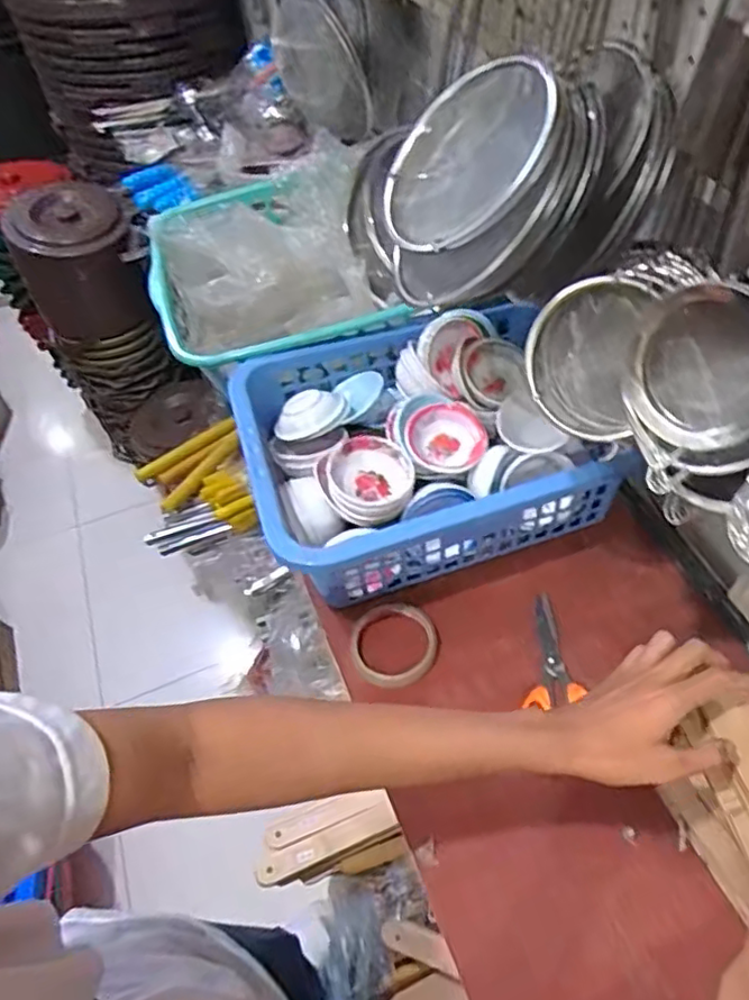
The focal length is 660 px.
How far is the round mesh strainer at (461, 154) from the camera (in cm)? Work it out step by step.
Edge pixels: (546, 65), (397, 244)
Actual span ≈ 18.5 cm
Span in pixels = √((546 - 397)² + (244 - 65)²) = 233 px
Distance from the camera = focal length · actual span / span in pixels = 660 · 18.5 / 233 = 52.4 cm
